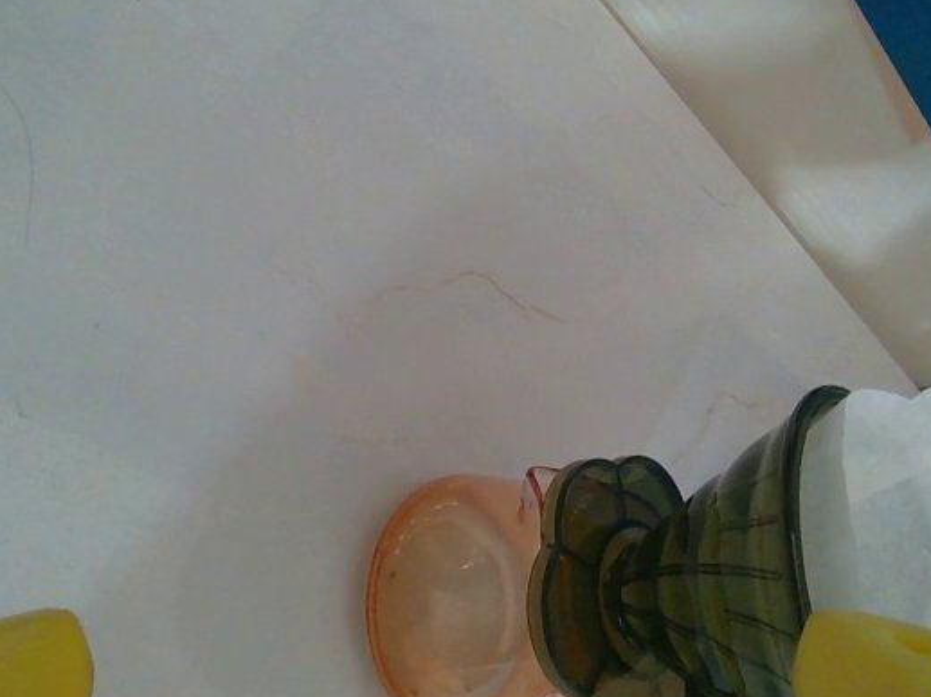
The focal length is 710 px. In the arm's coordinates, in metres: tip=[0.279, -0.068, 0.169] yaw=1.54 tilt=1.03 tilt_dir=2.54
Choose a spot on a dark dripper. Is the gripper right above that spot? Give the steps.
Dark dripper: pixel (737, 564)
Where the gripper would land: (83, 646)
Gap right in the image ≈ 0.092 m
Gap up in the image ≈ 0.017 m
Image right, in the arm's axes = (cos(yaw), sin(yaw)) = (cos(1.54), sin(1.54)) = (0.031, 1.000)
Image up, in the arm's axes = (-sin(yaw), cos(yaw)) = (-1.000, 0.031)
Move = gap right × image right + gap up × image up = 0.092 × (0.031, 1.000) + 0.017 × (-1.000, 0.031) = (-0.014, 0.093) m
New position = tip + move = (0.279, -0.068) + (-0.014, 0.093) = (0.265, 0.025) m
Distance to move = √((-0.014)² + 0.093²) = 0.094 m
Lined up (within 0.02 m)? 0.094 ≥ 0.02, so no
